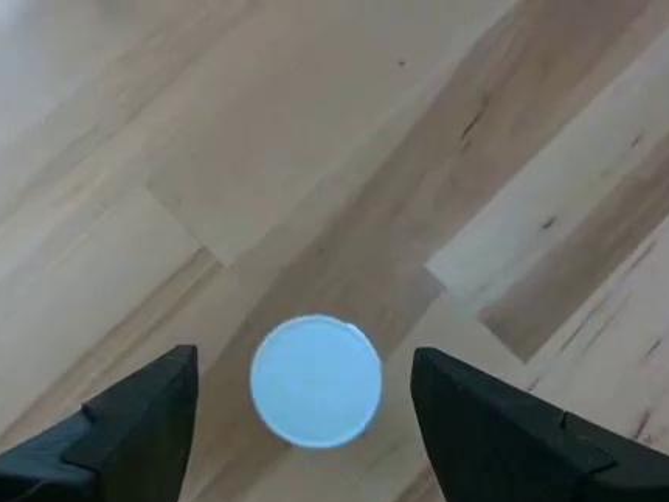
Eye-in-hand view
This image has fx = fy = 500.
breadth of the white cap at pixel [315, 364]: 2.6 centimeters
